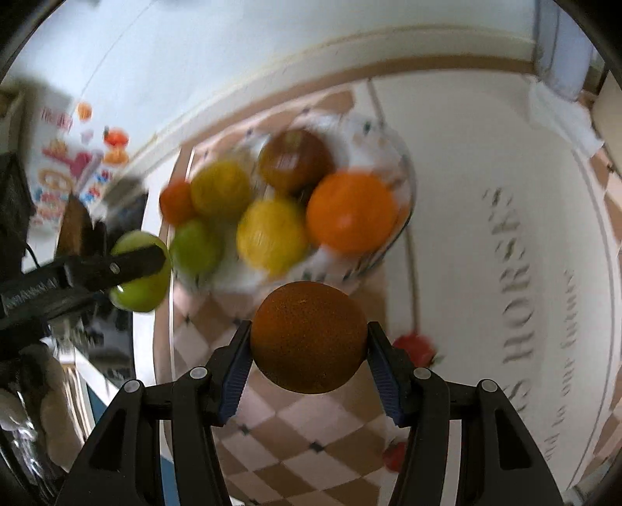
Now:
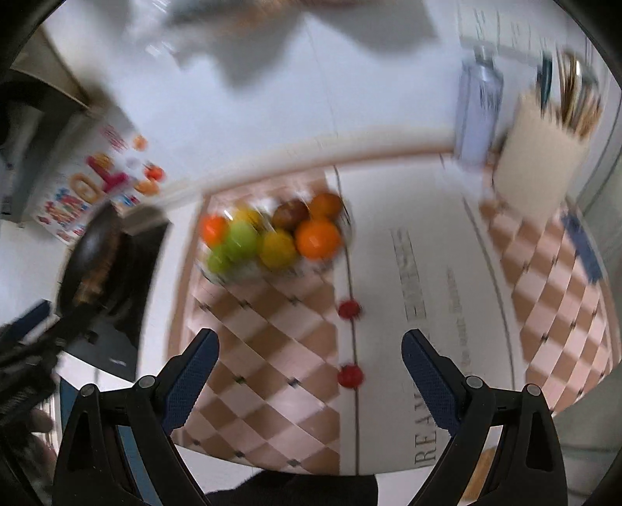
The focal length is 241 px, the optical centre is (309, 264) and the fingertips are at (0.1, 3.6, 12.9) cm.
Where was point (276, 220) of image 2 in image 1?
[269, 173]
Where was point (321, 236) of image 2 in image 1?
[354, 201]
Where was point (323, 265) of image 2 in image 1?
[364, 260]
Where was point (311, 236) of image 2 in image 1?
[334, 202]
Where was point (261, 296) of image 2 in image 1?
[261, 312]
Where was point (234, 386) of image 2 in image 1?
[237, 435]
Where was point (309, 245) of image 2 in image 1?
[333, 221]
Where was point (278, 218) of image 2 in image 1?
[271, 169]
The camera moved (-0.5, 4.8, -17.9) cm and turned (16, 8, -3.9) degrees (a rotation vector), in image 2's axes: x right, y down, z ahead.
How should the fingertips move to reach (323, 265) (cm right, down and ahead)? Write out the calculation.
In image 1: (364, 260)
Lens distortion: small
Without the rotation = (364, 260) rotated by (-16, -8, 3.9) degrees = (328, 331)
Disparity in y = 331 - 265 = 66 px
Pixels from centre = 331 - 264 = 67 px
Depth = (focal length * move down - pixels from centre * move ahead) / disparity = (241 * 4.8 - 67 * (-17.9)) / 66 = (1156.8 - (-1199.3)) / 66 = 2356.1 / 66 = 35.7 cm
Right of the camera = (x - centre x) * depth / focal length = (323 - 309) * 35.7 / 241 = 2.1 cm
Down from the camera = (y - centre y) * depth / focal length = (265 - 264) * 35.7 / 241 = 0.1 cm
Offset = (right, down, depth) - fingertips = (2.1, 0.1, 35.7) - (0.1, 3.6, 12.9) = (2.0, -3.5, 22.8) cm
Would the fingertips close on that exact spot? no
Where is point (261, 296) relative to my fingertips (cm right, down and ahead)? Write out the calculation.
In image 1: (261, 312)
Lens distortion: small
Without the rotation = (261, 312) rotated by (-16, -8, 3.9) degrees = (211, 387)
Disparity in y = 387 - 296 = 91 px
Pixels from centre = 387 - 264 = 123 px
Depth = (focal length * move down - pixels from centre * move ahead) / disparity = (241 * 4.8 - 123 * (-17.9)) / 91 = (1156.8 - (-2201.7)) / 91 = 3358.5 / 91 = 36.9 cm
Right of the camera: about -7.5 cm
Down from the camera: about 5.1 cm
Offset = (right, down, depth) - fingertips = (-7.5, 5.1, 36.9) - (0.1, 3.6, 12.9) = (-7.6, 1.5, 24.0) cm
Would the fingertips close on that exact spot? no
